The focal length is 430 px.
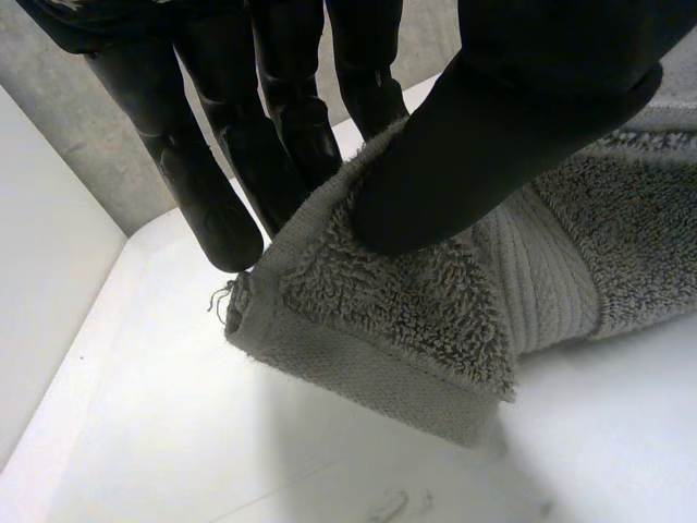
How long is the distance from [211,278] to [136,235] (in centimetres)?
30.9

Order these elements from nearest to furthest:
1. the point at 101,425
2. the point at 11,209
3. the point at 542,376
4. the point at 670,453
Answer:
the point at 670,453 → the point at 542,376 → the point at 101,425 → the point at 11,209

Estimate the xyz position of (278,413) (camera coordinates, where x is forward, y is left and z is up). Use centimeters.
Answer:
(22.2, 3.7, -7.7)

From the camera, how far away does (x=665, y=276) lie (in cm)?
15.0

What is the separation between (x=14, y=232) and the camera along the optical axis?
42.7 cm

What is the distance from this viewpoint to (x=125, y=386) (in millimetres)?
311

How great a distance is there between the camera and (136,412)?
27.9cm

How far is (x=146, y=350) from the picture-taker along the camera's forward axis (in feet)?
1.117

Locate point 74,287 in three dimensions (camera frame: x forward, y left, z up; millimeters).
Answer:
(470, 305, -24)

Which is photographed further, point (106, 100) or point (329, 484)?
point (106, 100)

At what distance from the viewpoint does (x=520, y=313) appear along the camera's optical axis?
14.4 cm

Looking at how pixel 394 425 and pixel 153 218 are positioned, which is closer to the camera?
pixel 394 425

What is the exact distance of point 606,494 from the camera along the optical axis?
13.2 centimetres

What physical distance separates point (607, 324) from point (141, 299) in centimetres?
41.1

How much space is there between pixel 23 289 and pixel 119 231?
0.242 m

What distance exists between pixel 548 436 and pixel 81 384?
35.1 centimetres

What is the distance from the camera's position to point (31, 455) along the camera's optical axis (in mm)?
296

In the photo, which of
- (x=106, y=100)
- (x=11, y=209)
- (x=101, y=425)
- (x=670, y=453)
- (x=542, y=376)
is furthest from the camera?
(x=106, y=100)

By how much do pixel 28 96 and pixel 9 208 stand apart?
0.210 meters

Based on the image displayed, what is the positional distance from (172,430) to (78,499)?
0.199ft

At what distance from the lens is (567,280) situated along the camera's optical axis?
0.484ft

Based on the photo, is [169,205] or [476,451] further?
[169,205]

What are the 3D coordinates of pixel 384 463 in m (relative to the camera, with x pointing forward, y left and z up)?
(0.173, -0.014, -0.081)
